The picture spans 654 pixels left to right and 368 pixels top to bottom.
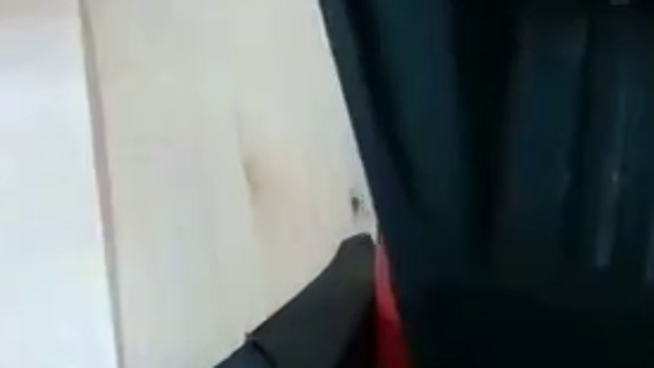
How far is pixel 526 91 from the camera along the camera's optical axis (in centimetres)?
6.1

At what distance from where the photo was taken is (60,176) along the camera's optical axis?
23.6 centimetres

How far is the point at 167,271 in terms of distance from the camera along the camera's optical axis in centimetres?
23.1

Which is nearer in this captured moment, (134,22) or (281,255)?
(281,255)

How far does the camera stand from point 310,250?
24.4cm

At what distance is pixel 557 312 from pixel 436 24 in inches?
1.02

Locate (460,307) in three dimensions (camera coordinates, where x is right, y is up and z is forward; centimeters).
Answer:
(1.2, -1.1, 6.6)

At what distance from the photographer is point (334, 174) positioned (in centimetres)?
25.8

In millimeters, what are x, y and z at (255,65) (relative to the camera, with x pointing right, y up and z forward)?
(-24, 41, 269)

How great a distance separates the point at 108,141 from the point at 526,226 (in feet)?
0.66

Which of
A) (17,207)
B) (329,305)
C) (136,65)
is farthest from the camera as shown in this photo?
(136,65)

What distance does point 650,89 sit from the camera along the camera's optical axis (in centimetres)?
5.7

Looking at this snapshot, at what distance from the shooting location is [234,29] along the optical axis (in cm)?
27.3

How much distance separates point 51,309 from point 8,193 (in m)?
0.04

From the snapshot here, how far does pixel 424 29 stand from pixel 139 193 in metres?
0.19

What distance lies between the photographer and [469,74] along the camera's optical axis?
61 mm

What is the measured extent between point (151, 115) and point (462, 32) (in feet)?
0.66

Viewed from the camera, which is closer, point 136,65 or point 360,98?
point 360,98

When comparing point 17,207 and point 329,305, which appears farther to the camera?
point 17,207

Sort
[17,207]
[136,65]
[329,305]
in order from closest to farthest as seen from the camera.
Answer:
[329,305]
[17,207]
[136,65]

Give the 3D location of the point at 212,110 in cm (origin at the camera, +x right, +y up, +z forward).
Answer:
(-3.6, 2.4, 25.7)

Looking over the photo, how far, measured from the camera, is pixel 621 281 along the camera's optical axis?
0.06m
